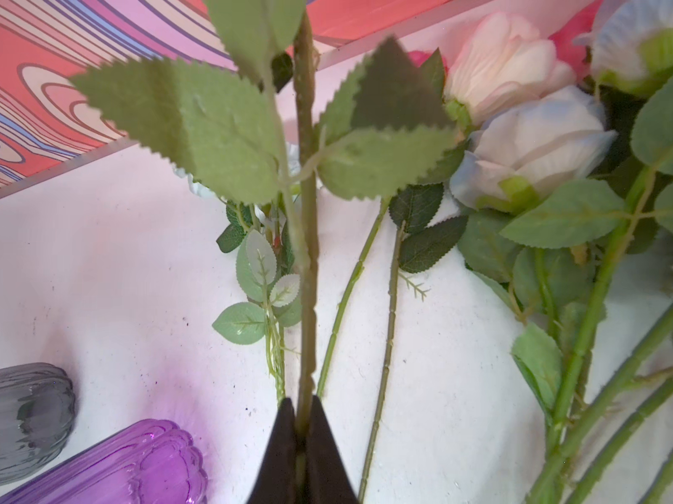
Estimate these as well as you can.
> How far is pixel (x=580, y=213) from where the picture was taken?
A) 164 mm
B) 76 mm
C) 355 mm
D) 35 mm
A)
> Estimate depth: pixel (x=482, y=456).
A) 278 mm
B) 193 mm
B)
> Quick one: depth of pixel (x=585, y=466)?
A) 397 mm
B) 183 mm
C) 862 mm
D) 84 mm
B)
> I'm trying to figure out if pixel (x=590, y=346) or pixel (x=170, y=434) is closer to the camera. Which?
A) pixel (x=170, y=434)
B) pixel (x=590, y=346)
B)
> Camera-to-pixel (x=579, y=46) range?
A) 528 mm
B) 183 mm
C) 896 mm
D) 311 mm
B)
